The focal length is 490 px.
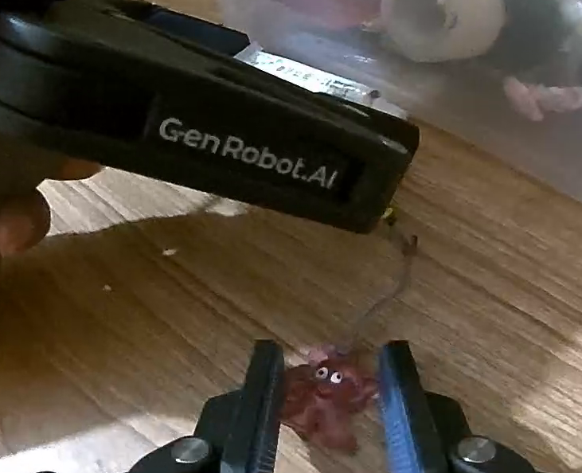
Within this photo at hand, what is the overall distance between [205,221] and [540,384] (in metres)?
0.118

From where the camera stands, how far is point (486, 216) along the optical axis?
0.499 ft

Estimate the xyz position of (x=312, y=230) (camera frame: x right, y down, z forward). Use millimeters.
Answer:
(7, -2, 159)

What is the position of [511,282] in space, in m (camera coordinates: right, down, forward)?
(0.066, 0.014, 0.137)

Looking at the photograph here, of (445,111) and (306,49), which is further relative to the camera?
(306,49)

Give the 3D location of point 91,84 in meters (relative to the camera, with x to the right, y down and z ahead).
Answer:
(-0.031, -0.024, 0.070)

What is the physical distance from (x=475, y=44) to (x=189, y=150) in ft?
0.324

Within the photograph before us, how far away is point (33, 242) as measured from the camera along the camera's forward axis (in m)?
0.124

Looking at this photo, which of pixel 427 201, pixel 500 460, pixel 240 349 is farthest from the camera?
pixel 427 201

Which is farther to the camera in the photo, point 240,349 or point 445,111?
point 445,111

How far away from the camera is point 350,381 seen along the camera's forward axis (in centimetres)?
12.7

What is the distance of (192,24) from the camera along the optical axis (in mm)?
176

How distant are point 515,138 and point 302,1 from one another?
92 millimetres

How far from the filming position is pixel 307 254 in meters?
0.153

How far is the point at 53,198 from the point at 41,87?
0.133 metres

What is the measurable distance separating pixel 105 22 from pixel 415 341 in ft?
0.360

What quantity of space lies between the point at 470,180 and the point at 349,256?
5.2cm

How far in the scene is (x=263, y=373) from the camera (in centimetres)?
10.3

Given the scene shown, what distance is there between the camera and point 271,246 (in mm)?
157

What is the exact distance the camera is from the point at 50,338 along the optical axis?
0.147m

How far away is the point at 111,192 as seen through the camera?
0.182 meters

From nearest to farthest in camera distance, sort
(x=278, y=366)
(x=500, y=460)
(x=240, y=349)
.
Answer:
(x=500, y=460)
(x=278, y=366)
(x=240, y=349)
